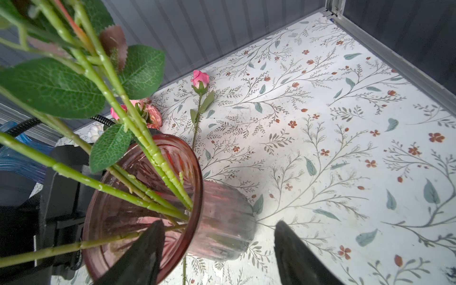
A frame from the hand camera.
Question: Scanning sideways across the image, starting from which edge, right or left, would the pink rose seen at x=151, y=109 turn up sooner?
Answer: left

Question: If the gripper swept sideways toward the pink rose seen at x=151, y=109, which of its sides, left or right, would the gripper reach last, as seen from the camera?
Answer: left

